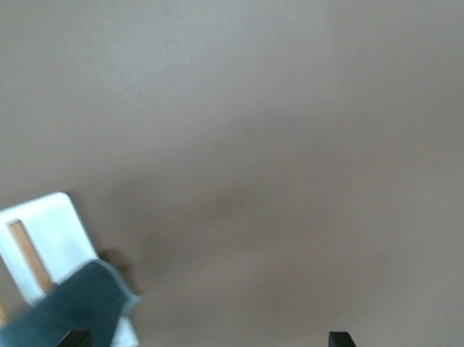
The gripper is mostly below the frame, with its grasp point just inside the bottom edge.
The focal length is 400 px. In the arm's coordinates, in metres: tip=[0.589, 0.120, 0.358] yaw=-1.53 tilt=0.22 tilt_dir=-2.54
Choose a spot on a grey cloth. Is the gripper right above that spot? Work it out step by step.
Grey cloth: pixel (94, 297)
Where the gripper would land: (196, 160)
Offset right in the image ≈ -0.117 m
Offset up in the image ≈ -0.123 m
Image right, in the arm's axes = (cos(yaw), sin(yaw)) = (cos(-1.53), sin(-1.53)) = (0.041, -0.999)
Image up, in the arm's axes = (-sin(yaw), cos(yaw)) = (0.999, 0.041)
Move = offset right × image right + offset up × image up = -0.117 × (0.041, -0.999) + (-0.123) × (0.999, 0.041) = (-0.128, 0.112) m
Target = tip + move = (0.589, 0.120) + (-0.128, 0.112) = (0.461, 0.232) m
Distance to move = √((-0.128)² + 0.112²) = 0.170 m
Lined up (within 0.02 m)? 0.170 ≥ 0.02, so no
